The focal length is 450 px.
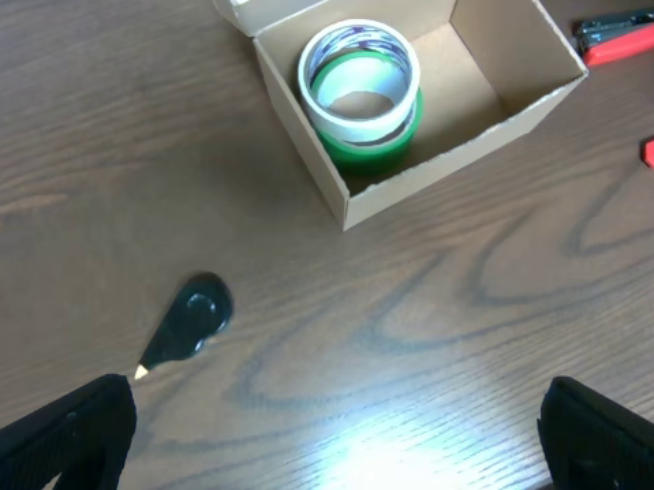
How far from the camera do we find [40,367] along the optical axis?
1.192 feet

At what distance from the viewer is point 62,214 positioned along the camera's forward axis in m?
0.388

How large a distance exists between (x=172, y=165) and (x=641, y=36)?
1.419 feet

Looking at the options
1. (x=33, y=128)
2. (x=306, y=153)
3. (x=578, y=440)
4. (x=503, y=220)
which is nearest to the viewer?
(x=578, y=440)

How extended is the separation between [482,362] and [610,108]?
25.9 cm

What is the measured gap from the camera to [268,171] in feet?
1.283

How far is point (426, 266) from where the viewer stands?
1.219 ft

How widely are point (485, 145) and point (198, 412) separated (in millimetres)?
307

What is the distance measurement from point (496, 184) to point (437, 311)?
0.403 ft

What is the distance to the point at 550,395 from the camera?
92mm

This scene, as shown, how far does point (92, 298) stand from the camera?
373mm

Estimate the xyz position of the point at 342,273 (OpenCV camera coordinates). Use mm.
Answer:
(13, 24, 372)

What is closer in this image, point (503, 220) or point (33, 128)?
point (503, 220)

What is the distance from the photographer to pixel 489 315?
1.191ft

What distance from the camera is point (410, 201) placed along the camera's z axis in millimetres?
383

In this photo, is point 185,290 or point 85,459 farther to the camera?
point 185,290

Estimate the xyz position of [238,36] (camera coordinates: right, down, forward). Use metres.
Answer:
(-0.084, -0.197, 0.417)

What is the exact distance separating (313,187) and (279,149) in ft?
0.154

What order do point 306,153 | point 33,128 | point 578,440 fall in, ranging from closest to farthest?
point 578,440 < point 306,153 < point 33,128

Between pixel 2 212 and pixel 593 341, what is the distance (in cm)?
51.6

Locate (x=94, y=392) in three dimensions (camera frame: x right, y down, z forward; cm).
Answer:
(-4.4, 2.8, 8.3)

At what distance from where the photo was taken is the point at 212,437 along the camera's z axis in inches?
13.79
